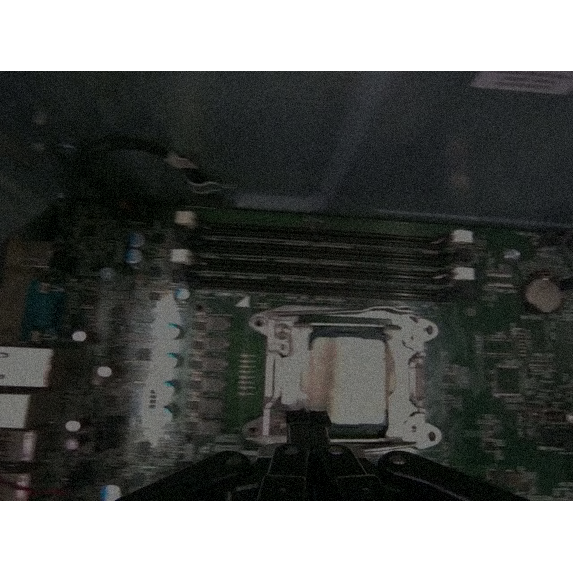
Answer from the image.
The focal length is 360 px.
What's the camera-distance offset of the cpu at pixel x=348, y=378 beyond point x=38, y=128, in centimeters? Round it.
5
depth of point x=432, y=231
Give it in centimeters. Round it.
21
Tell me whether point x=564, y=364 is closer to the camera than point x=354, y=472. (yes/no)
no
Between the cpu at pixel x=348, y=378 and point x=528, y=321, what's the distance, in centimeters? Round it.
11
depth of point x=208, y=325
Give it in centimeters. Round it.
19
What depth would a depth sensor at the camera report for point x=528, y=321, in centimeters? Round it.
20
